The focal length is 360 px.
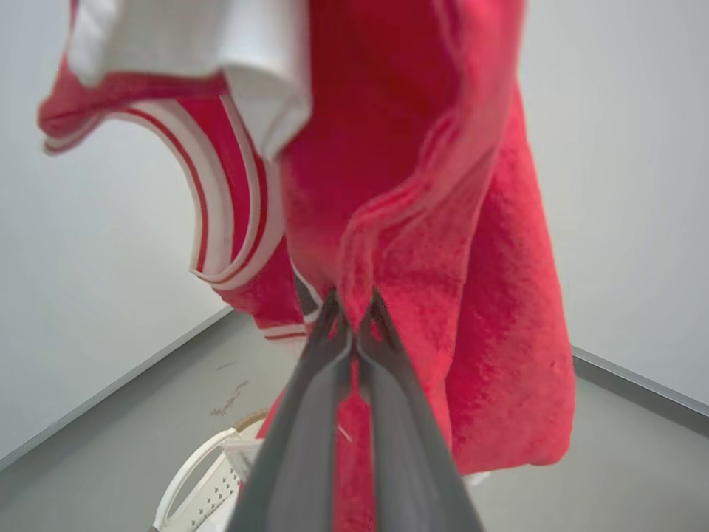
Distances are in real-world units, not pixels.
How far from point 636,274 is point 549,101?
0.259m

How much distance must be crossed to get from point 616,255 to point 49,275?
724 millimetres

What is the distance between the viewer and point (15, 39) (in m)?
0.311

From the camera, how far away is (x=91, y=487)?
0.491 meters

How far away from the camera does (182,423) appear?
57.6 centimetres

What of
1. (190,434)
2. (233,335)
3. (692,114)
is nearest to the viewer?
(692,114)

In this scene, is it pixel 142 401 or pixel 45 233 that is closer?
pixel 45 233

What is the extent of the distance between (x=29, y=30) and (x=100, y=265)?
10.52 inches

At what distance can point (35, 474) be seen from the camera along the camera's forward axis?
49.6cm

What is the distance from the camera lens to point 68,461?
519mm

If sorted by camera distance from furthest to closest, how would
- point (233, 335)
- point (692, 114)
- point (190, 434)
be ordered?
point (233, 335), point (190, 434), point (692, 114)

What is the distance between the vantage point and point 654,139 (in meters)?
0.412

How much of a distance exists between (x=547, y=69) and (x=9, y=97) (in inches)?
22.97

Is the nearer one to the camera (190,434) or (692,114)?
(692,114)

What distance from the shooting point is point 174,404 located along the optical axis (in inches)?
23.70

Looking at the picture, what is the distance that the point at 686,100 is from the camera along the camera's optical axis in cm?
37.9

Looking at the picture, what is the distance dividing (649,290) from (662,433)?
0.266 m

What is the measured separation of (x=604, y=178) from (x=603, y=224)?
6.3cm

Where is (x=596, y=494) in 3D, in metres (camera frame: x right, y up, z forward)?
(0.338, -0.320, 0.504)

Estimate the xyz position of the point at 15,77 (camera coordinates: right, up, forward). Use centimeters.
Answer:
(-32.6, 18.2, 32.1)

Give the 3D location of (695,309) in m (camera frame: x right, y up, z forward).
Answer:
(0.441, -0.056, 0.469)

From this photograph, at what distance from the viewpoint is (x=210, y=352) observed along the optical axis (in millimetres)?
690
